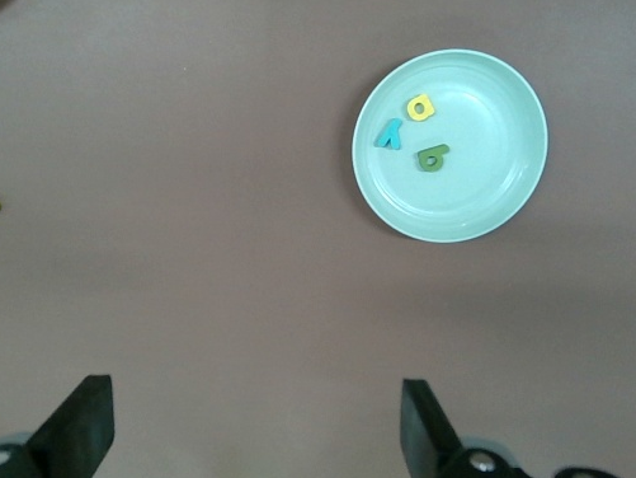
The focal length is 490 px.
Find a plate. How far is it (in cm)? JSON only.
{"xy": [447, 173], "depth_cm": 53.2}
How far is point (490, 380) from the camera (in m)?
0.591
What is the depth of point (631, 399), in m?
0.585
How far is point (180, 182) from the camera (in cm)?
55.6
